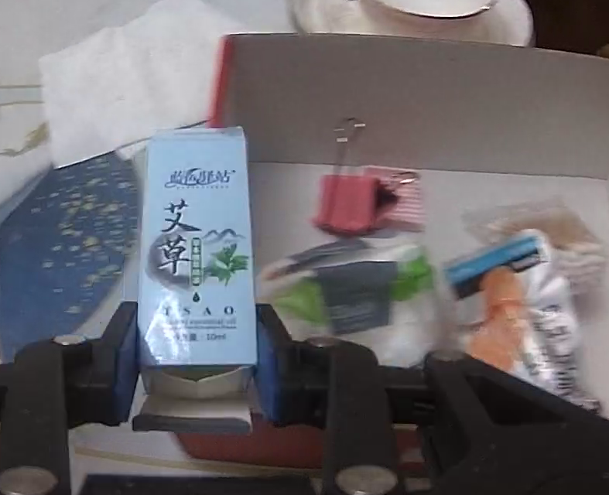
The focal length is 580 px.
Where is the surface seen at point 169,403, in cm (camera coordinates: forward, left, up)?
(13.3, 3.1, -3.8)

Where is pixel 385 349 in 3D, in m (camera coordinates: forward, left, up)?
(0.305, -0.044, -0.055)

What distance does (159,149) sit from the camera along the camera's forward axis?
15.3 cm

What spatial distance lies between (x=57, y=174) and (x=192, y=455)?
0.228m

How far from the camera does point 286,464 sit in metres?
0.277

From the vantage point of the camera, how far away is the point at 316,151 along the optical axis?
38.5cm

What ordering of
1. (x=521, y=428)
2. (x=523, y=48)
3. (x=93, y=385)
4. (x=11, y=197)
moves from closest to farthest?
(x=521, y=428), (x=93, y=385), (x=523, y=48), (x=11, y=197)

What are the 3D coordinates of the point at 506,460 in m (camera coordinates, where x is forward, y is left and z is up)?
(0.063, -0.025, -0.026)

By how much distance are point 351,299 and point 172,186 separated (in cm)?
16.1

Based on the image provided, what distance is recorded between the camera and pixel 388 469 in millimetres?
65

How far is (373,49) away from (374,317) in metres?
0.149

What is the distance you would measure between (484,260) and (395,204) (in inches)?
2.73

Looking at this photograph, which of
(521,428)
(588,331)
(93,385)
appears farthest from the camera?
(588,331)

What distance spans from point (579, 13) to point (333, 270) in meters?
2.015

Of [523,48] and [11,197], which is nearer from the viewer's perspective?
[523,48]

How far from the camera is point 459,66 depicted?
1.056ft

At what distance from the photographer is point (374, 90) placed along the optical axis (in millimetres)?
338

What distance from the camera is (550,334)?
0.900 feet

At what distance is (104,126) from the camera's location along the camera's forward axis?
413 millimetres

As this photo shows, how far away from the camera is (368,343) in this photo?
304 millimetres

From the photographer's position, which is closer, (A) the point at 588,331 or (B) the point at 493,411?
(B) the point at 493,411

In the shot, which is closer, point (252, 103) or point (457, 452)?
point (457, 452)
